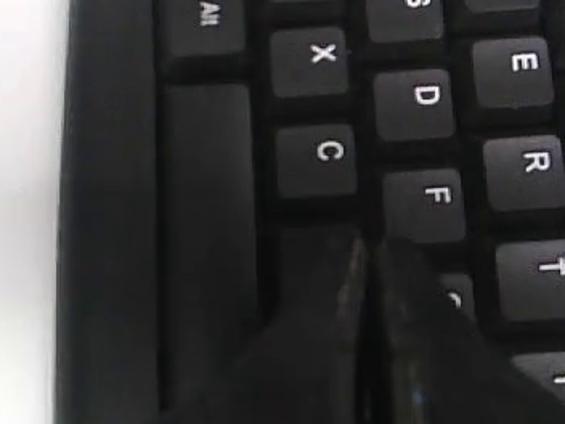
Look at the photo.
end effector tip to the space bar at x=209, y=259 distance - 3.6 cm
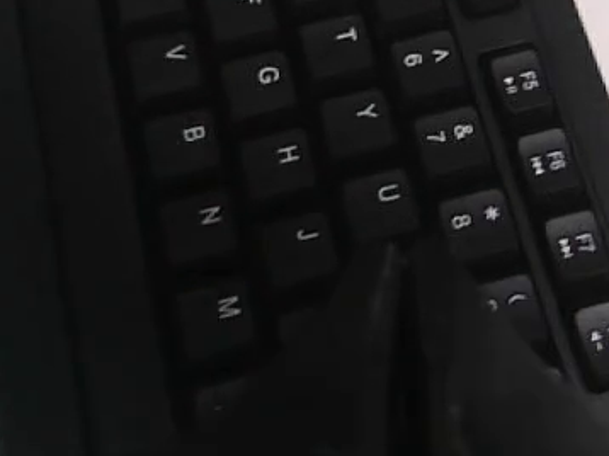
end effector tip to the space bar at x=94, y=211 distance - 8.6 cm
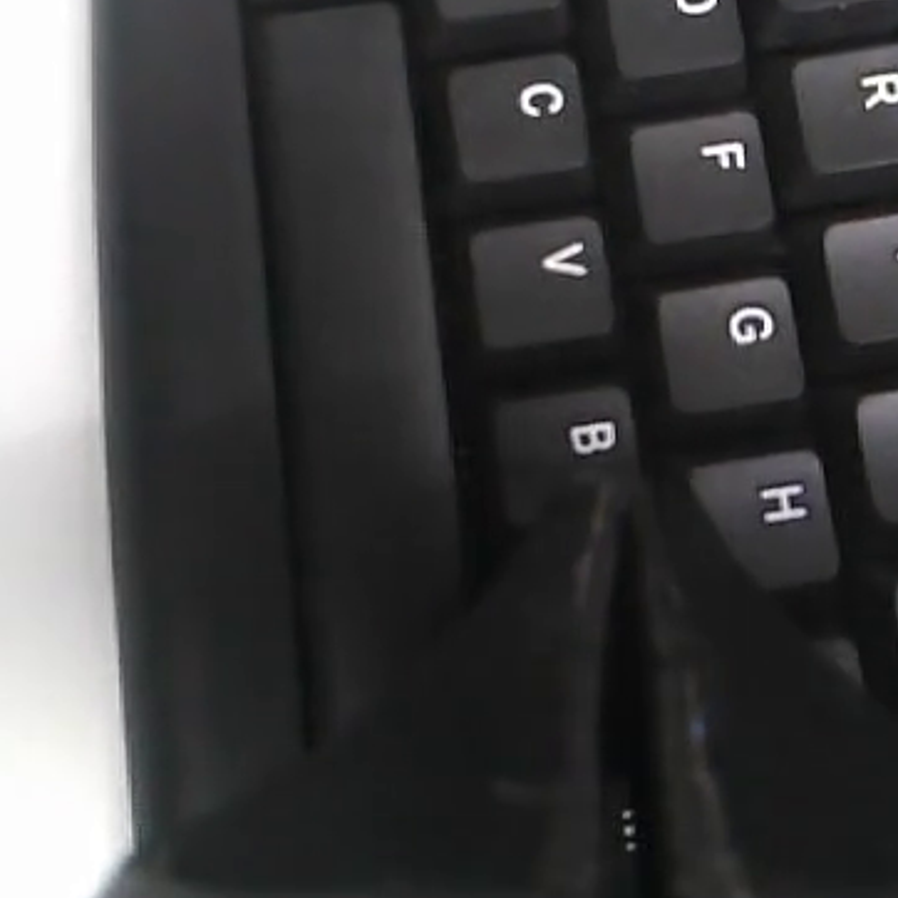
end effector tip to the space bar at x=370, y=470 distance - 3.1 cm
